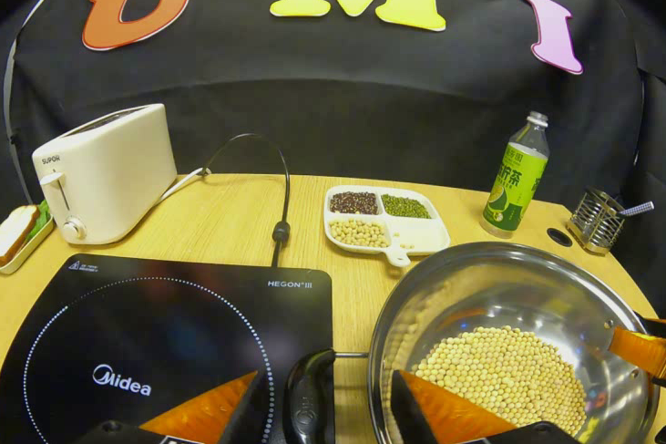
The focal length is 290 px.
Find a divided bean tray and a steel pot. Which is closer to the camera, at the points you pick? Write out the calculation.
Divided bean tray: pixel (387, 219), depth ≈ 34.3 cm
Steel pot: pixel (487, 287), depth ≈ 22.2 cm
Depths: 22.2 < 34.3
Closer to the camera: steel pot
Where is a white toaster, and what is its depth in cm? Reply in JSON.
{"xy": [109, 173], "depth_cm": 24.8}
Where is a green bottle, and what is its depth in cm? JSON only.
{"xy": [517, 182], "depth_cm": 31.3}
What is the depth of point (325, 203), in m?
0.362
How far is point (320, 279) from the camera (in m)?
0.229
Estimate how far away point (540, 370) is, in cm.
18.3
